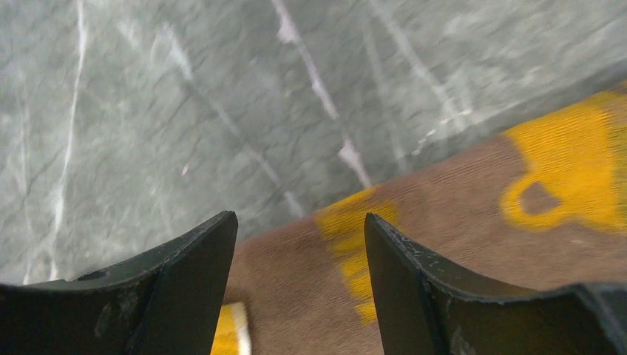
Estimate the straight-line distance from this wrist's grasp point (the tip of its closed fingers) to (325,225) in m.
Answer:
0.02

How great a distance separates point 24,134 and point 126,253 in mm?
84

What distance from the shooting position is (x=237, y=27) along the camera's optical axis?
0.17m

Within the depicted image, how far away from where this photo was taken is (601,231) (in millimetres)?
164

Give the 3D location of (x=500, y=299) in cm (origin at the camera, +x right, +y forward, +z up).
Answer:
(2.5, 4.3, -1.6)

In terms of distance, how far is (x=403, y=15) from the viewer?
0.17 metres

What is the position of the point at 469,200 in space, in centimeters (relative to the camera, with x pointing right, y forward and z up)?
(8.0, 16.1, -1.0)

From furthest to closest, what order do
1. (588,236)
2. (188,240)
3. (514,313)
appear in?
1. (588,236)
2. (188,240)
3. (514,313)

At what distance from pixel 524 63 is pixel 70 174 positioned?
0.25m

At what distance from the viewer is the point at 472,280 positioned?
2.84 inches

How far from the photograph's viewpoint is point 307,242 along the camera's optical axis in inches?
6.47

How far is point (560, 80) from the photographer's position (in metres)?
0.17

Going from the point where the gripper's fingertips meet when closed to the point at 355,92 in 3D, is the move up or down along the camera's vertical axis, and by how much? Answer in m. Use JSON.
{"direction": "up", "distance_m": 0.063}

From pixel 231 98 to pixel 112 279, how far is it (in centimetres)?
11.8

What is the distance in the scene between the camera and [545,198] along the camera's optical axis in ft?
0.53

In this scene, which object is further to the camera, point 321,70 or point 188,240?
point 321,70

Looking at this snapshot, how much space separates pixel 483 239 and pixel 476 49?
0.10 metres

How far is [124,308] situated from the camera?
6.2 centimetres

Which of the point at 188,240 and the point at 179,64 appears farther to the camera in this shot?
the point at 179,64

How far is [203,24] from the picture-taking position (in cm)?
16.6

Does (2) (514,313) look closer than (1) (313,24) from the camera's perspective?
Yes

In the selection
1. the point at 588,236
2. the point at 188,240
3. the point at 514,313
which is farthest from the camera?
the point at 588,236

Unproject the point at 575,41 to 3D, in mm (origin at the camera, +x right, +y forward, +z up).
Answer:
(138, 166, 73)

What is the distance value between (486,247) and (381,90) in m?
0.10

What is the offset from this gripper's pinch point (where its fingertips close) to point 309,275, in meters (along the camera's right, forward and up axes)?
(0.004, 0.020, -0.033)

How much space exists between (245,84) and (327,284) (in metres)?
0.11

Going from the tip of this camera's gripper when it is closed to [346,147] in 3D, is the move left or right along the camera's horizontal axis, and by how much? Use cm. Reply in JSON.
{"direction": "right", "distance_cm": 2.4}
